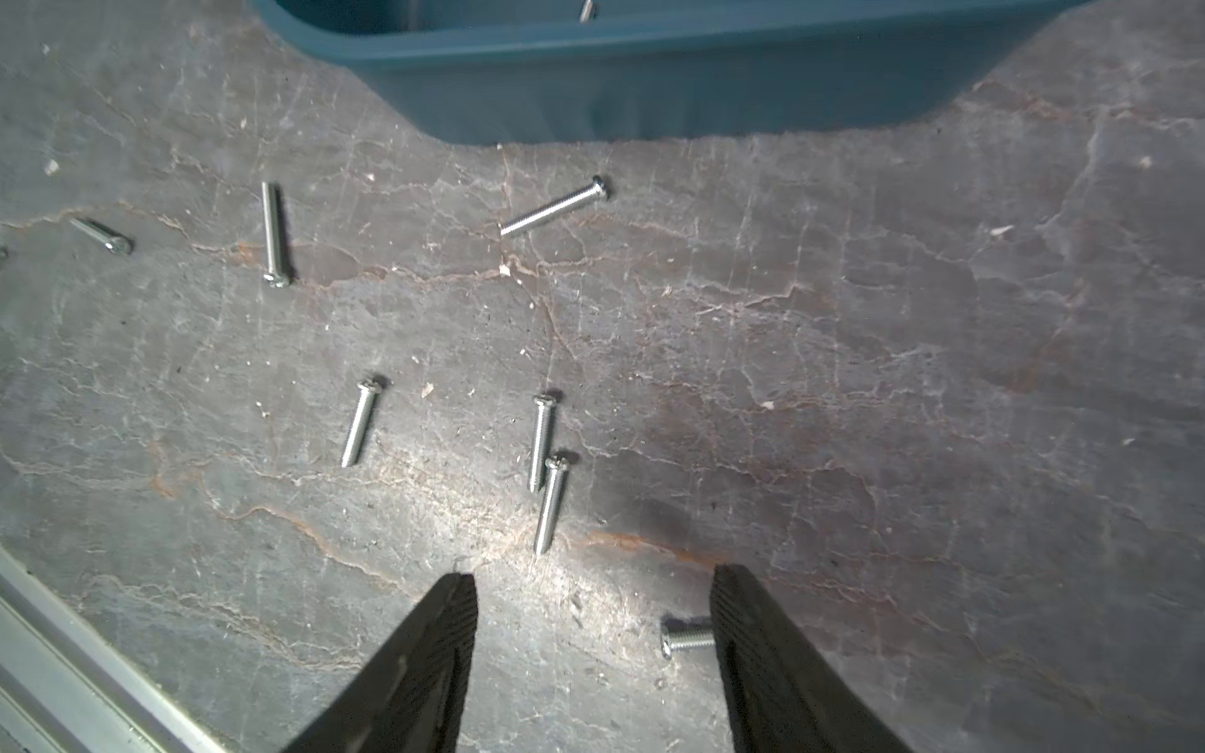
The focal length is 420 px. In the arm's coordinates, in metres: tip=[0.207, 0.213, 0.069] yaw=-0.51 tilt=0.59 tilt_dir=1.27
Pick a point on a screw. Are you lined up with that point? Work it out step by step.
Screw: at (370, 388)
Spot straight below the gripper: (619, 530)
Gap right in the image: about -0.099 m
Gap up in the image: about 0.049 m
Image right, in the arm's axes = (cos(yaw), sin(yaw)) = (cos(-0.51), sin(-0.51)) = (0.873, -0.488)
Image up, in the arm's axes = (-sin(yaw), cos(yaw)) = (0.488, 0.873)
Move = gap right * image right + gap up * image up = -0.099 * (0.873, -0.488) + 0.049 * (0.488, 0.873) = (-0.063, 0.091) m
Goal = tip + move = (0.207, 0.213) + (-0.063, 0.091) = (0.144, 0.304) m
Distance to move = sqrt((-0.063)^2 + 0.091^2) = 0.111 m
Lined up (within 0.02 m)? 0.111 >= 0.02, so no
